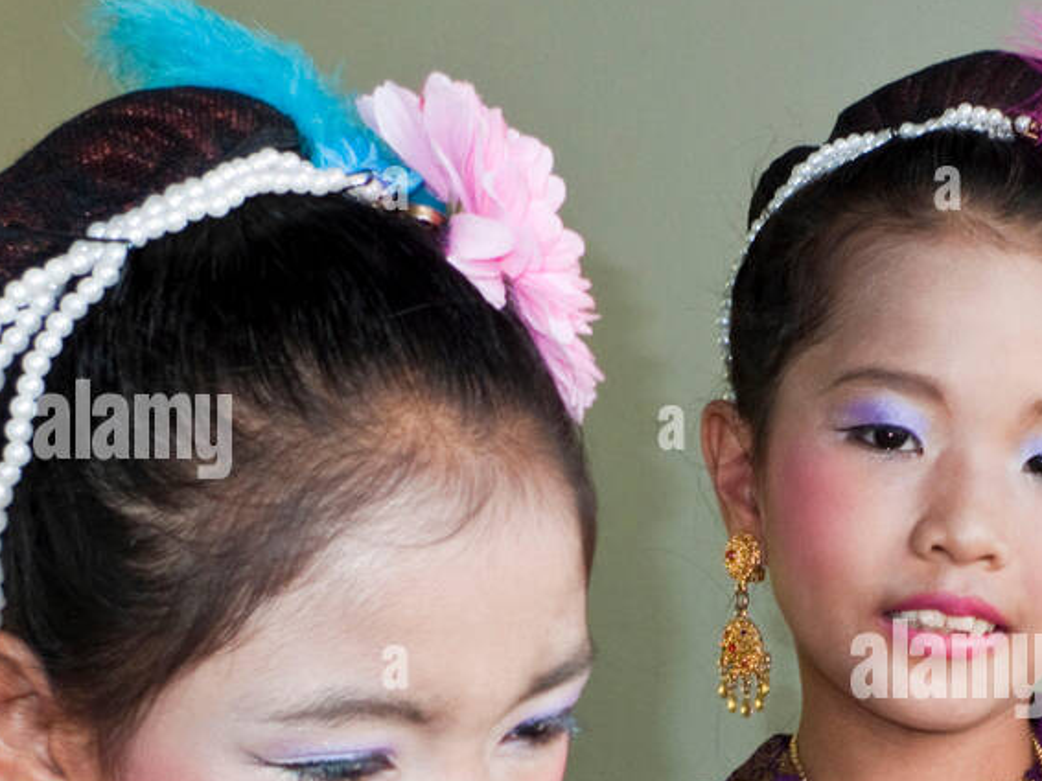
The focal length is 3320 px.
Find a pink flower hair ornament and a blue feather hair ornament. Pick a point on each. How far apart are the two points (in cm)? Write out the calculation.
Pink flower hair ornament: pixel (497, 216), depth: about 96.1 cm
Blue feather hair ornament: pixel (234, 65), depth: about 93.8 cm
Offset in the image plane: about 8.1 cm
Depth offset = 96.1 - 93.8 = 2.3 cm
Distance = sqrt(offset in the image plane^2 + depth offset^2) = sqrt(8.1^2 + 2.3^2) = 8.4 cm
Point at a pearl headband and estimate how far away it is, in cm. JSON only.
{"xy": [43, 336], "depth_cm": 87.3}
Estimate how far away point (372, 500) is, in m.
0.879
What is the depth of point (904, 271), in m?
1.087
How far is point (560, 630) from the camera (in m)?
0.896
